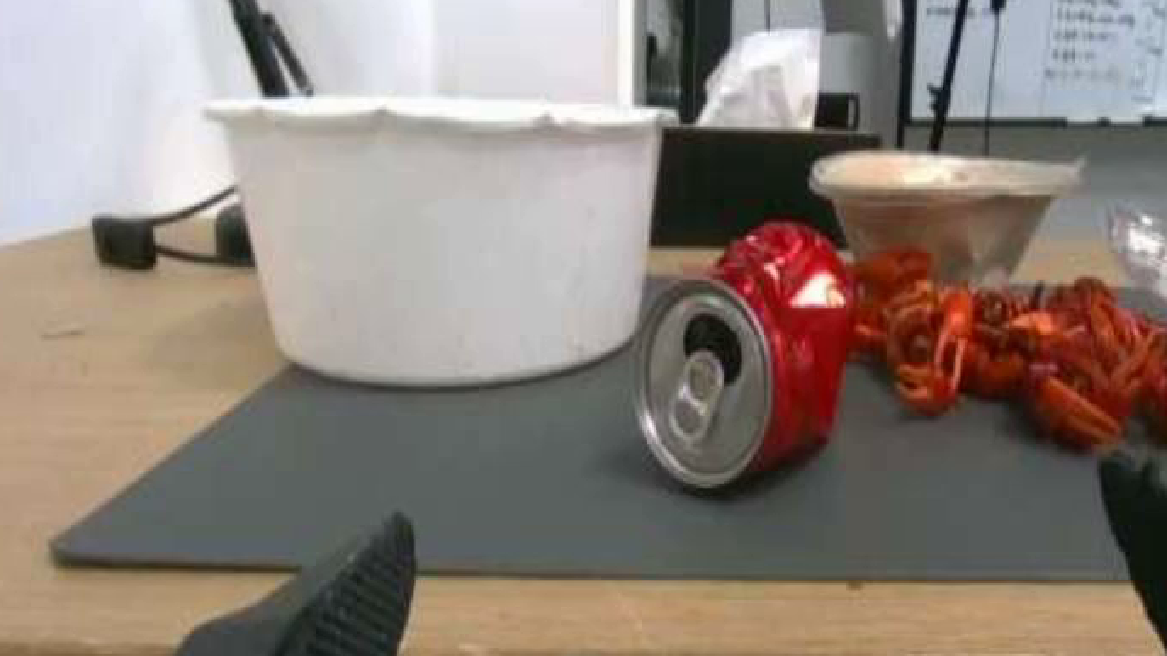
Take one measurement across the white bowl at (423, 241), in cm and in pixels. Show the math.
True span ≈ 18.0 cm
Endpoints: (253, 239), (646, 244)
Span in pixels = √((646 - 253)² + (244 - 239)²) = 393 px
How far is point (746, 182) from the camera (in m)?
0.71
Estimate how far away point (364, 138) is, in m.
0.33
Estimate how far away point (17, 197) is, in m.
0.79
